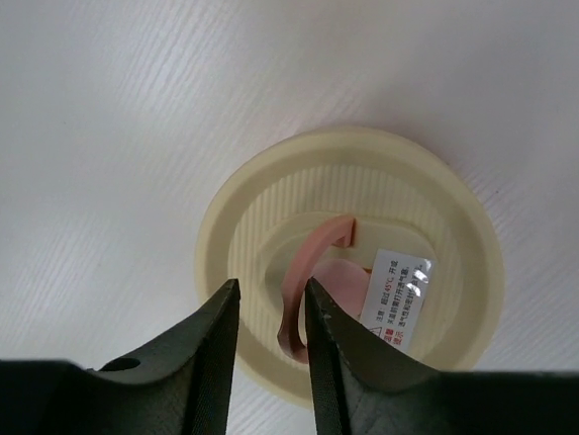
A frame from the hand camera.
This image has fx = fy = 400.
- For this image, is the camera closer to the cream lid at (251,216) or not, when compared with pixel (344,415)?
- no
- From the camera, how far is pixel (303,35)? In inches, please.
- 7.3 inches
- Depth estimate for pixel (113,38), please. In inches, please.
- 8.0 inches
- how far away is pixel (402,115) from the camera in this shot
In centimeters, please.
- 18.6 centimeters
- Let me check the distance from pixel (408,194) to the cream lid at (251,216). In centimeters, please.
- 6.8 centimeters
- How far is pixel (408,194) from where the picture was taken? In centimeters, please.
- 15.9 centimeters
